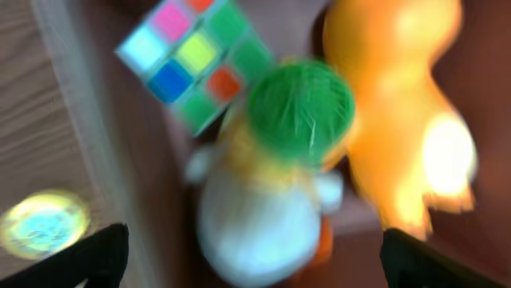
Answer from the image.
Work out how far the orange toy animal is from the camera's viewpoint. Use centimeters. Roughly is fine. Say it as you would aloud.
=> Twelve centimetres
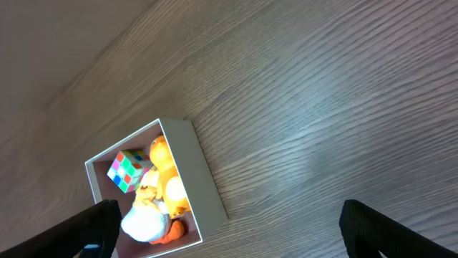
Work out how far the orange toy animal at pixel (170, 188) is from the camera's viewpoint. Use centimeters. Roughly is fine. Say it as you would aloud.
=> Thirty-seven centimetres
